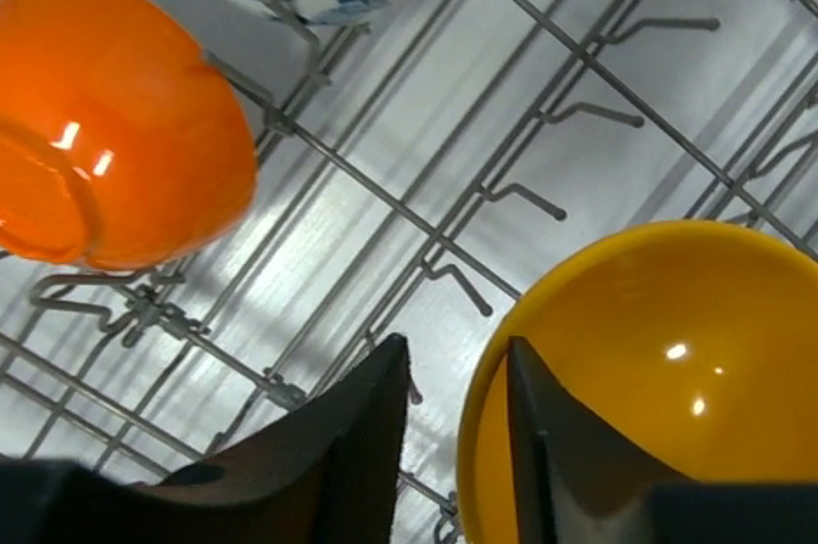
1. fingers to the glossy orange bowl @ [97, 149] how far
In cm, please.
roughly 14.7 centimetres
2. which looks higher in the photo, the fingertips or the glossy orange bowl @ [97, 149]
the glossy orange bowl @ [97, 149]
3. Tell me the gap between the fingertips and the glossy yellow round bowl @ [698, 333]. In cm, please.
roughly 7.1 centimetres
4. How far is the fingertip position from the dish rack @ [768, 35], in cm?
roughly 29.3 centimetres
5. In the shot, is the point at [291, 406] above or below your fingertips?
below
